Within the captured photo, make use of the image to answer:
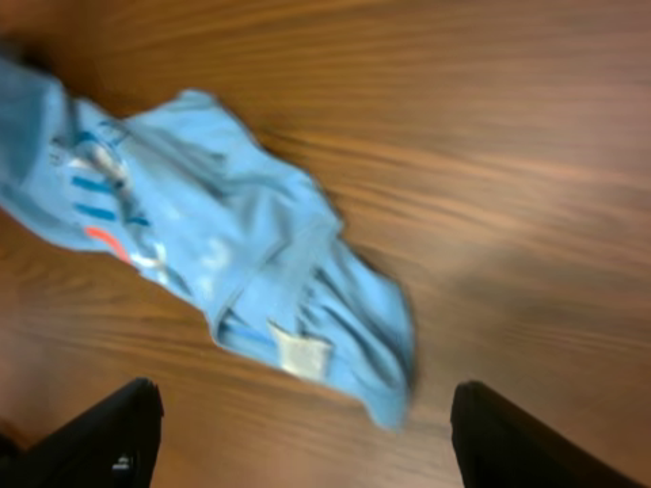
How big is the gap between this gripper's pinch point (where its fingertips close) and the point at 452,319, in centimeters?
20.6

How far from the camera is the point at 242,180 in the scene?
32.7cm

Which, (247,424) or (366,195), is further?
(247,424)

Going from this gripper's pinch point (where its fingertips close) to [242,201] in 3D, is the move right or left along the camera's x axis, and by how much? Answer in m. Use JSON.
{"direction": "left", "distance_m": 0.056}

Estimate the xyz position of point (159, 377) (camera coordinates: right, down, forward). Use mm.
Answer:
(-146, 117, 379)

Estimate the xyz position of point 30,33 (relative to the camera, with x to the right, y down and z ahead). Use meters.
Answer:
(-0.306, -0.219, 0.437)

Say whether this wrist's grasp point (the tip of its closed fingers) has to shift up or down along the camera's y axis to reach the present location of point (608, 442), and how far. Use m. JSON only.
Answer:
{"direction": "down", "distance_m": 0.077}

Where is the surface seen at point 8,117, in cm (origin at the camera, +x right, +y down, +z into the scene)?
(-24.9, -10.0, 33.2)

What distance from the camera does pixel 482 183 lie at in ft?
0.899

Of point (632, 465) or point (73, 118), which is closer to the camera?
point (632, 465)

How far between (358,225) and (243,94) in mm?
140

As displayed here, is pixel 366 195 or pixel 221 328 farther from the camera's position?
pixel 221 328

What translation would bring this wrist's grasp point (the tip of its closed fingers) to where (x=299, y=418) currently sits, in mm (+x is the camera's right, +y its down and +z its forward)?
(-15, 95, 232)

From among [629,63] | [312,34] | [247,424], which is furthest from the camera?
[247,424]

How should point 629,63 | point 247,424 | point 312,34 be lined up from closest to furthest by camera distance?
point 629,63 → point 312,34 → point 247,424

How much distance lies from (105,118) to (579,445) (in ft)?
1.329

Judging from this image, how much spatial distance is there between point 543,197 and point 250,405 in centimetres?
25.5

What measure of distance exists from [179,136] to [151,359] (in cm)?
19.6

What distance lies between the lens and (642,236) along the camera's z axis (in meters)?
0.243

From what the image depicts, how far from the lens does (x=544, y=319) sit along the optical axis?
0.263 m

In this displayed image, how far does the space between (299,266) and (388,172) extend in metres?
0.088

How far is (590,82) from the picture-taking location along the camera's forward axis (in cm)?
25.1

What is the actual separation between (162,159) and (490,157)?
0.231 metres

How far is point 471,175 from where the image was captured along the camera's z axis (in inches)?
10.88

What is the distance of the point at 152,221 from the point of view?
33.1cm

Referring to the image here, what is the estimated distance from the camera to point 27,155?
0.348 m

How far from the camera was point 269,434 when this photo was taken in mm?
337
